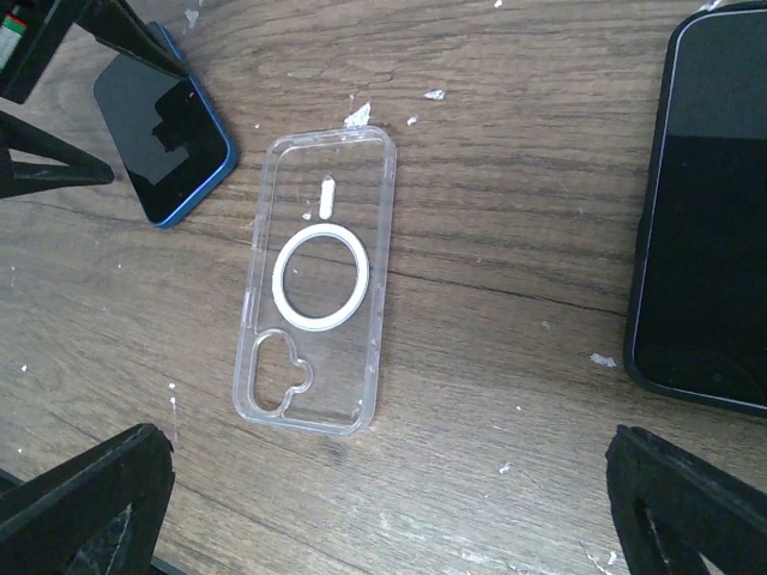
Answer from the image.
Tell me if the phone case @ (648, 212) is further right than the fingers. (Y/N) Y
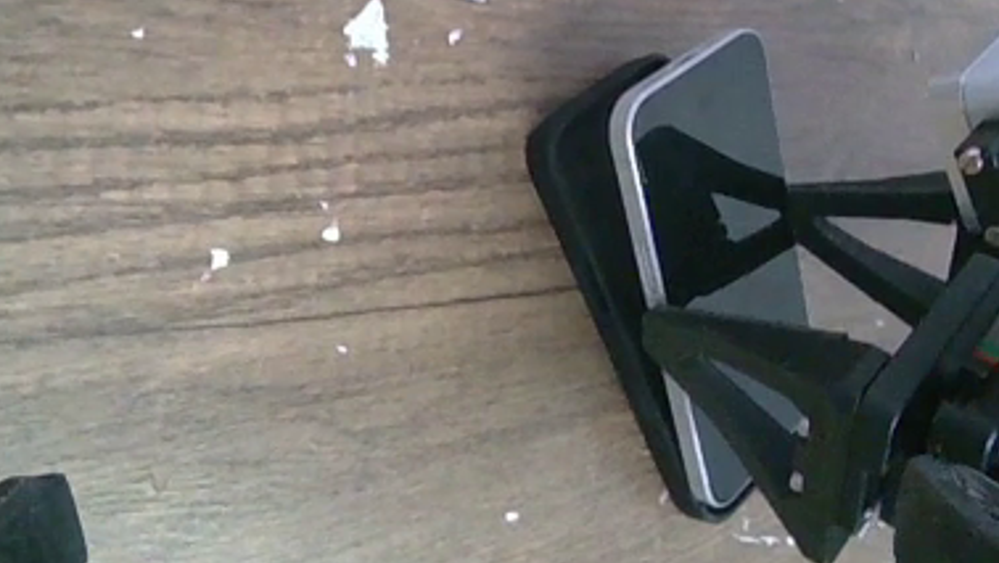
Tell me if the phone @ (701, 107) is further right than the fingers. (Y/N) Y
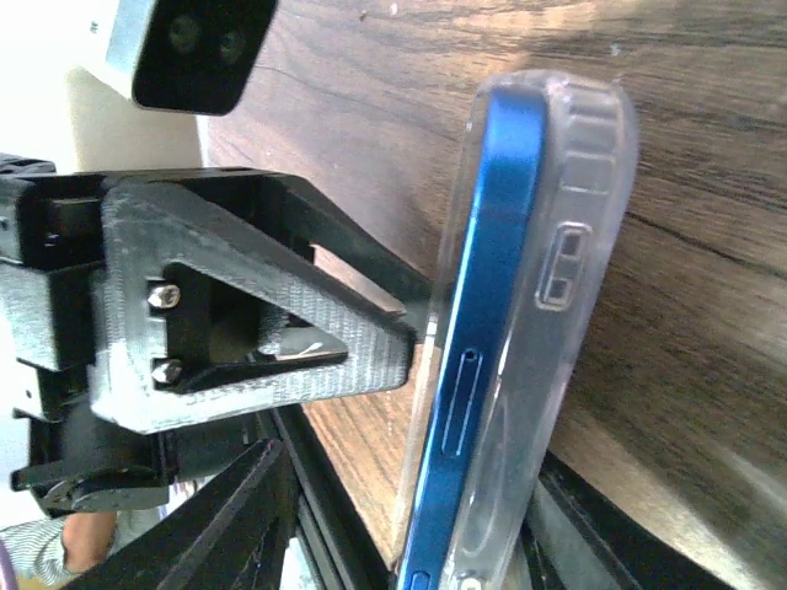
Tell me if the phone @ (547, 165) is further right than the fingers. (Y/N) Y
